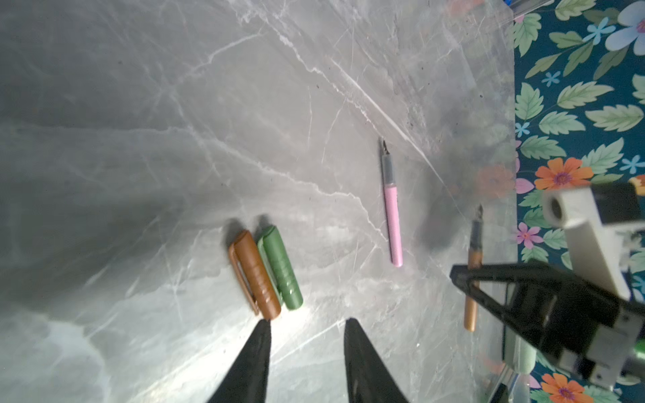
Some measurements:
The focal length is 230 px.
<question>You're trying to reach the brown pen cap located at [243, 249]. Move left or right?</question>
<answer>Hmm, left.</answer>
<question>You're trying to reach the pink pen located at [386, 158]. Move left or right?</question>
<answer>Hmm, right.</answer>
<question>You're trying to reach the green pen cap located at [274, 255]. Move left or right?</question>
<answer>Hmm, left.</answer>
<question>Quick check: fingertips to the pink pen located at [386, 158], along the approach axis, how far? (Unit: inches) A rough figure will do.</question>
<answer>Looks like 6 in.</answer>
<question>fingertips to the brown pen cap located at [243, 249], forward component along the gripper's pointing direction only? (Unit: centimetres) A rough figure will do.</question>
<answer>Looks like 5 cm.</answer>
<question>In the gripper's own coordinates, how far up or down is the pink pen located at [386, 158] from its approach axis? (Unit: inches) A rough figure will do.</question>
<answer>Shift 1 in up.</answer>
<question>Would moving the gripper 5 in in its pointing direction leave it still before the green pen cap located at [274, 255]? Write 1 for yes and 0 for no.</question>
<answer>0</answer>
